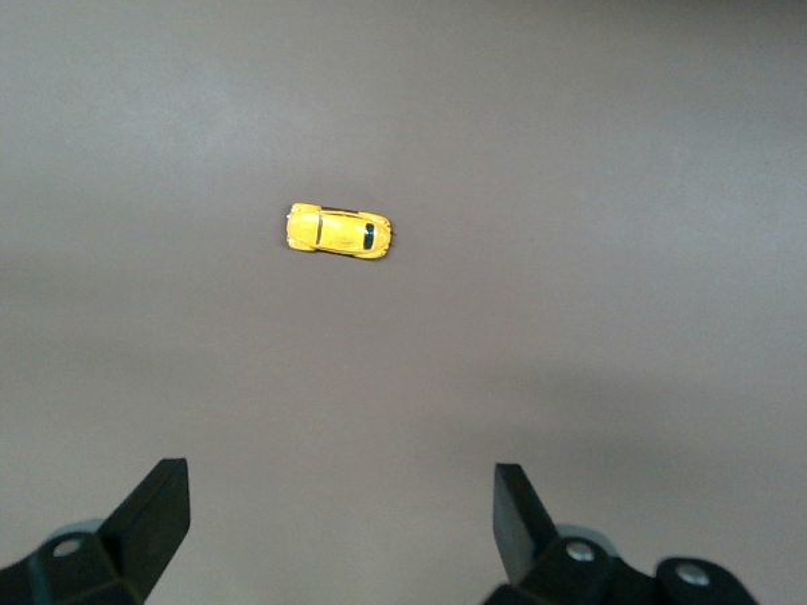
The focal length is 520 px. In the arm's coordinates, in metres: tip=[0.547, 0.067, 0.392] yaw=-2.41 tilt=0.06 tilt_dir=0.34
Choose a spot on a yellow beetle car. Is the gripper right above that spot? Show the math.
Yellow beetle car: at (357, 234)
Where the gripper would land: (385, 305)
Error right in the image ≈ -0.027 m
Error up in the image ≈ 0.075 m
Image right, in the arm's axes = (cos(yaw), sin(yaw)) = (cos(-2.41), sin(-2.41)) = (-0.744, -0.668)
Image up, in the arm's axes = (-sin(yaw), cos(yaw)) = (0.668, -0.744)
Move = error right · image right + error up · image up = -0.027 · (-0.744, -0.668) + 0.075 · (0.668, -0.744) = (0.070, -0.038) m
Target = tip + move = (0.547, 0.067) + (0.070, -0.038) = (0.617, 0.029) m
Length of the move = √(0.070² + (-0.038)²) = 0.080 m
Lined up (within 0.02 m)? 0.080 ≥ 0.02, so no
